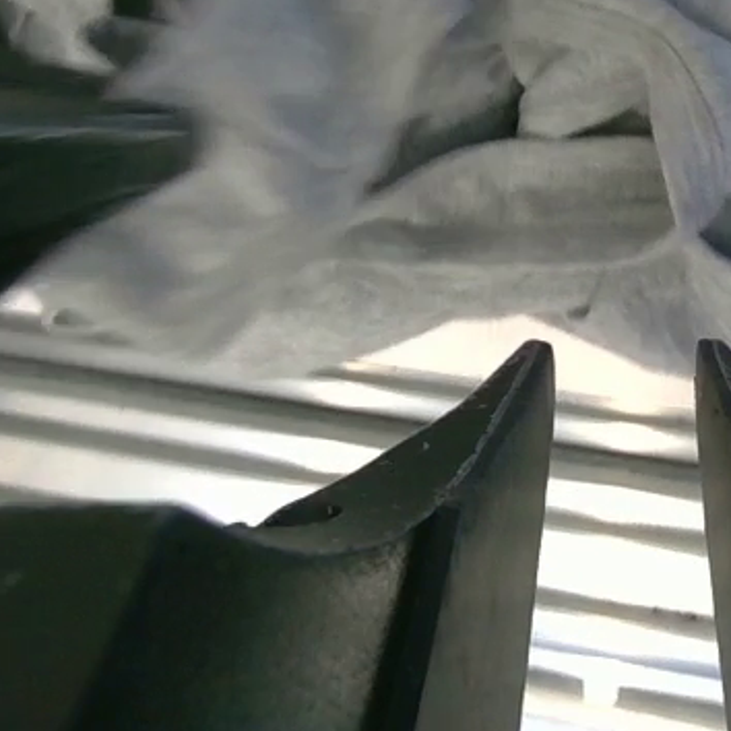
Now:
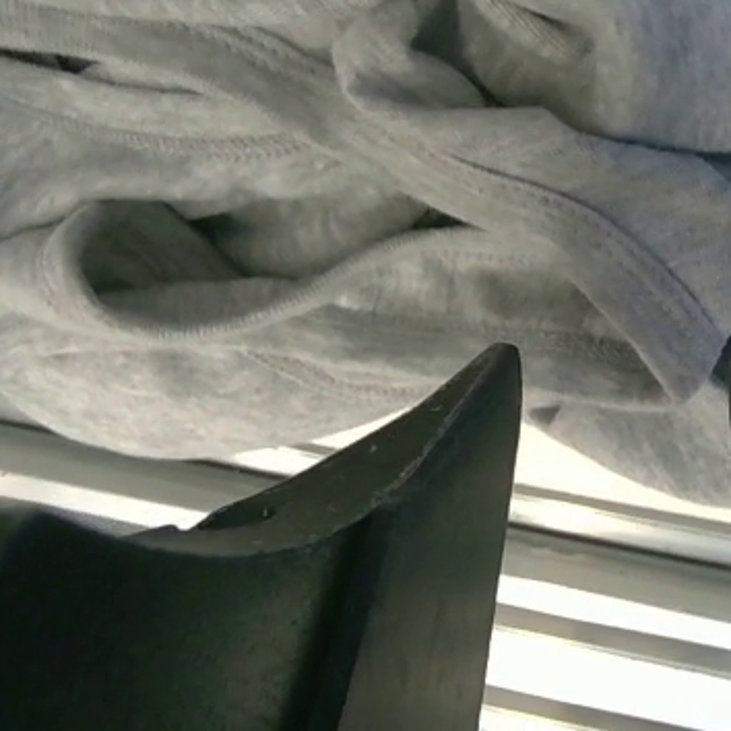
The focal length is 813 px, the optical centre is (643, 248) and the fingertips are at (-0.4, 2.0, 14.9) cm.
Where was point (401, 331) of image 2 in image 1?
[463, 235]
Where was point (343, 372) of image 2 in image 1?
[414, 276]
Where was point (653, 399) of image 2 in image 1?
[671, 289]
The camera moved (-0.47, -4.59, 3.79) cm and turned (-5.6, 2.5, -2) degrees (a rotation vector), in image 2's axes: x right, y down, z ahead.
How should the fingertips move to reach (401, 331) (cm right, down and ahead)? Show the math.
Same point in image 1: (463, 235)
Lens distortion: small
Corrected for the turn = (463, 235) rotated by (5.6, -2.5, 2) degrees = (426, 148)
Shift in y = 148 - 331 = -183 px
Pixels from centre = 148 - 248 = -100 px
Depth = (focal length * move down - pixels from centre * move ahead) / shift = (813 * (-4.59) - (-100) * 3.79) / (-183) = (-3731.67 - (-379)) / (-183) = -3352.67 / (-183) = 18.3 cm
Right of the camera = (x - centre x) * depth / focal length = (401 - 643) * 18.3 / 813 = -5.4 cm
Down from the camera = (y - centre y) * depth / focal length = (331 - 248) * 18.3 / 813 = 1.9 cm
From the fingertips = (right, down, depth) - fingertips = (-5.4, 1.9, 18.3) - (-0.4, 2.0, 14.9) = (-5.0, -0.1, 3.4) cm
Between the fingers? no
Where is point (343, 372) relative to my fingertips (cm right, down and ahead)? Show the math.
Same point in image 1: (414, 276)
Lens distortion: small
Corrected for the turn = (414, 276) rotated by (5.6, -2.5, 2) degrees = (375, 188)
Shift in y = 188 - 372 = -184 px
Pixels from centre = 188 - 248 = -60 px
Depth = (focal length * move down - pixels from centre * move ahead) / shift = (813 * (-4.59) - (-60) * 3.79) / (-184) = (-3731.67 - (-227.4)) / (-184) = -3504.27 / (-184) = 19.0 cm
Right of the camera = (x - centre x) * depth / focal length = (343 - 643) * 19.0 / 813 = -7.0 cm
Down from the camera = (y - centre y) * depth / focal length = (372 - 248) * 19.0 / 813 = 2.9 cm
From the fingertips = (right, down, depth) - fingertips = (-7.0, 2.9, 19.0) - (-0.4, 2.0, 14.9) = (-6.6, 0.9, 4.1) cm
Between the fingers? no
